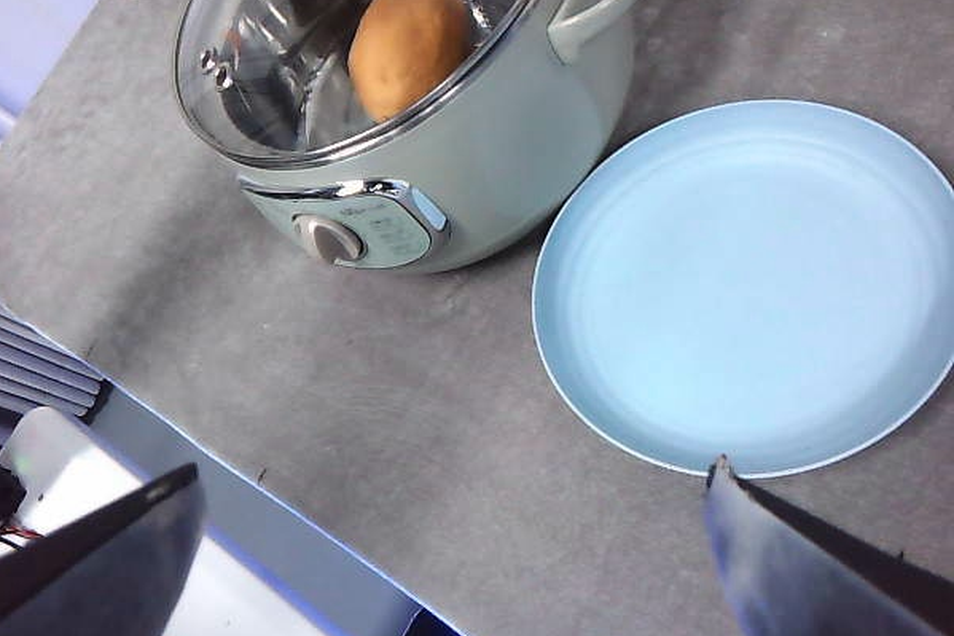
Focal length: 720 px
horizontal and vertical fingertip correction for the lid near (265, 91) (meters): left by 0.119 / up by 0.057
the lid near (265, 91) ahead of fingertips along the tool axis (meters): 0.362
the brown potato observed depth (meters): 0.398
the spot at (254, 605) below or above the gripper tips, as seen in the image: below
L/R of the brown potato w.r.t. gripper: left
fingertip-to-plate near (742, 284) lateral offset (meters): right by 0.146
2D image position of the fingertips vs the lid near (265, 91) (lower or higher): lower
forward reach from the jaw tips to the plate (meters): 0.236
